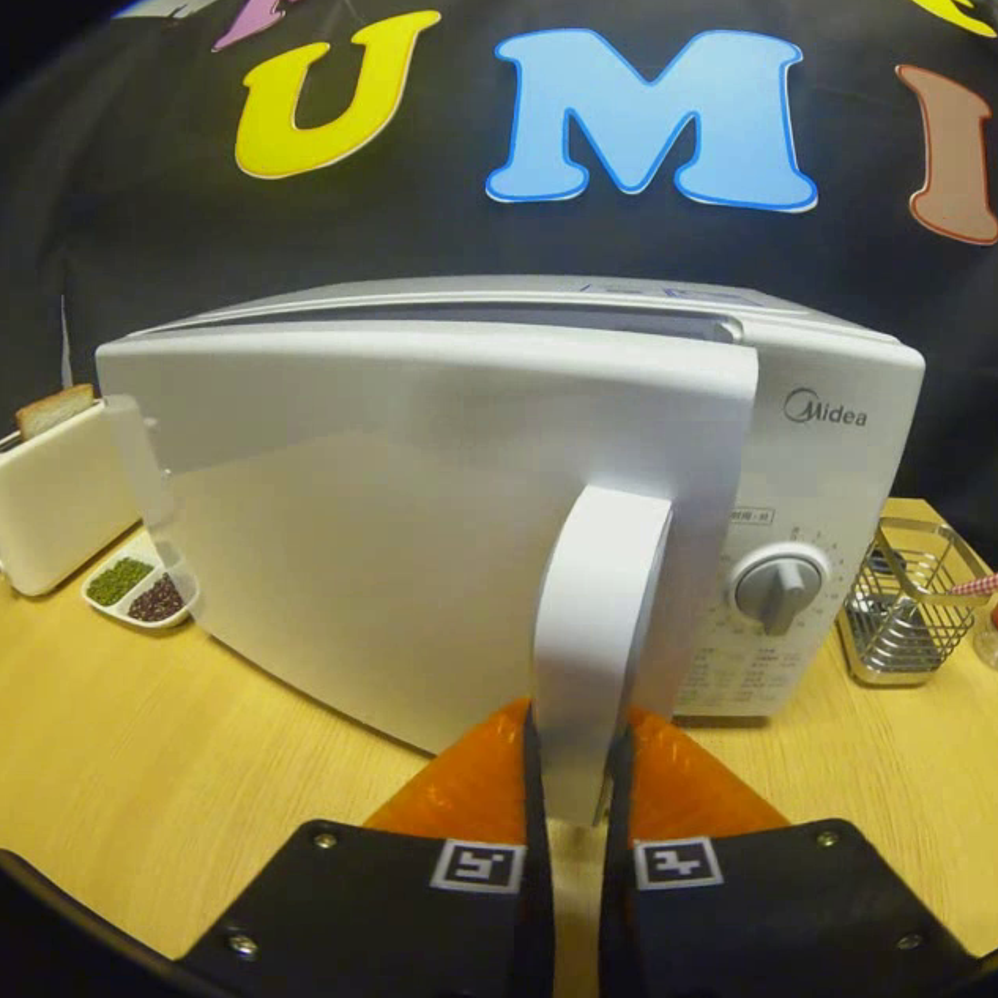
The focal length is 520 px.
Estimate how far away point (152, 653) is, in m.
0.266
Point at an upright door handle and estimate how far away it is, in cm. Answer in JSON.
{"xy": [599, 610], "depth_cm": 9.5}
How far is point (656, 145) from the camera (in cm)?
39.9
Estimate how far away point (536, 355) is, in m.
0.099
